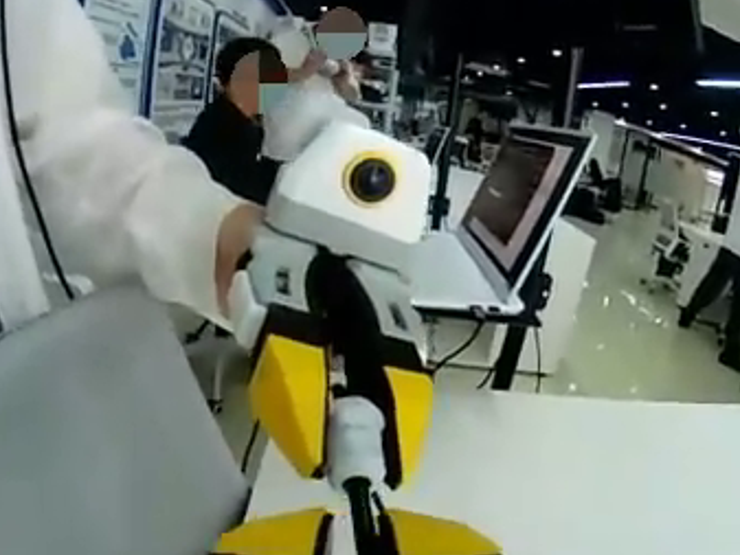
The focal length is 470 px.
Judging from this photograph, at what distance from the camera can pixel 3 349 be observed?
205 millimetres

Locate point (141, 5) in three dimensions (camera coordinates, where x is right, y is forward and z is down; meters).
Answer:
(-1.154, 1.866, -1.423)

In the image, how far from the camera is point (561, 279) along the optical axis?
6.565 ft

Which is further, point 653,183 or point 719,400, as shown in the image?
point 653,183

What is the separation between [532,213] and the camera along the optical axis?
58.6cm

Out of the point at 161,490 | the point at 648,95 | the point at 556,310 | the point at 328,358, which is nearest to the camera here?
the point at 328,358

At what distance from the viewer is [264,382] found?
0.158 m

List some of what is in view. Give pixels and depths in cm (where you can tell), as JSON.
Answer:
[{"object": "cable", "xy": [372, 551]}, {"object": "gland", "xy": [356, 433], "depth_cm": 14.2}]

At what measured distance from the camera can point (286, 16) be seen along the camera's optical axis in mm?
3953

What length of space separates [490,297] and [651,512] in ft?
1.145

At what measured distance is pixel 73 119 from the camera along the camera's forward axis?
285 mm

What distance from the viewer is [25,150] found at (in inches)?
10.43

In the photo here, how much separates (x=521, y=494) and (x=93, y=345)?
44.6cm

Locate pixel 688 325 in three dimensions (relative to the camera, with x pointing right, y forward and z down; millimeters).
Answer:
(2632, 3150, 353)

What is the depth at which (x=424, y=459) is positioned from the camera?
19.51 inches

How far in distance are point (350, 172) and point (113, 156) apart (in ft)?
0.648

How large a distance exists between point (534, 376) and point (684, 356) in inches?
55.01

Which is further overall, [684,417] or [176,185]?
[684,417]
